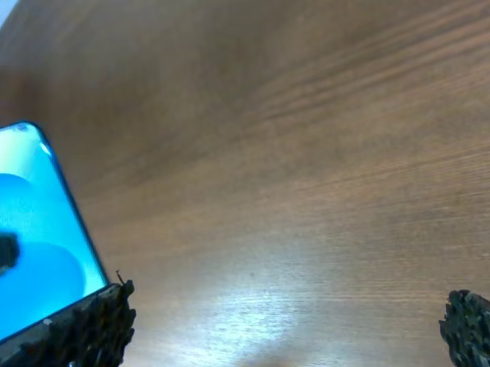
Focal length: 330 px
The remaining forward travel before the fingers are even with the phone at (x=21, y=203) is 104 mm.
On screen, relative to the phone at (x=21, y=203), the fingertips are lower.
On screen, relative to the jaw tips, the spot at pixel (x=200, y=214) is higher.
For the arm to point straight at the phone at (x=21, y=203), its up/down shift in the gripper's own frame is 23 mm down.
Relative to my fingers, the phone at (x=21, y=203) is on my left.
